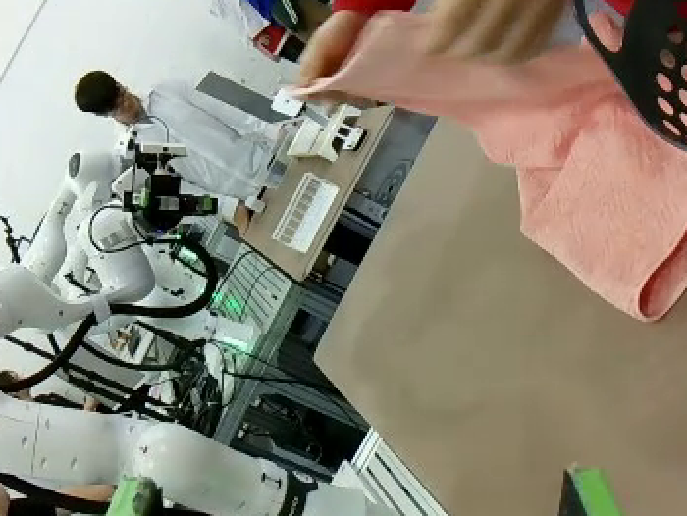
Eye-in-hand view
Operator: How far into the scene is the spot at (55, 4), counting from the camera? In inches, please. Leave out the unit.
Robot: 144.2
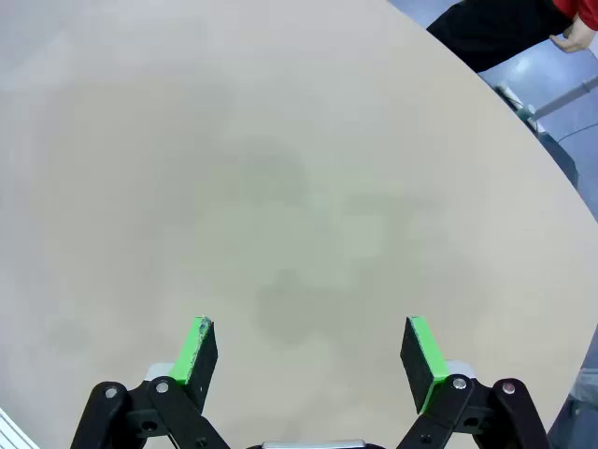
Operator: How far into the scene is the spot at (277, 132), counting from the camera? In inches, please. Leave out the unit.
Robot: 10.8
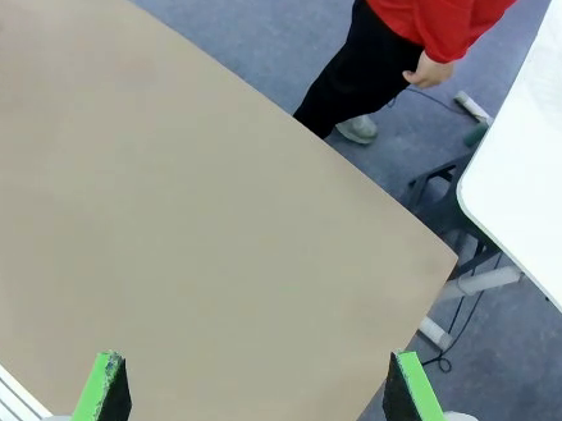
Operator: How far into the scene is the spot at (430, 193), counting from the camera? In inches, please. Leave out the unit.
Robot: 71.0
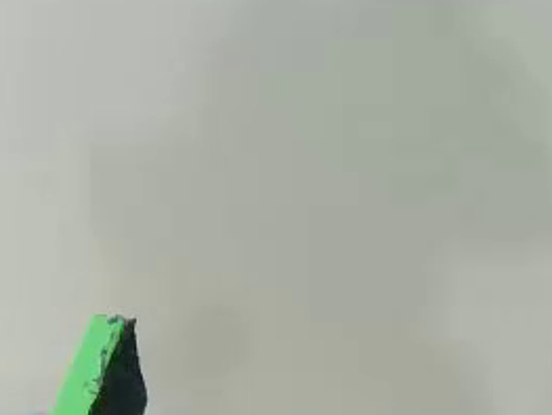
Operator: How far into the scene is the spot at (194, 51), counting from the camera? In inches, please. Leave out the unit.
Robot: 10.6
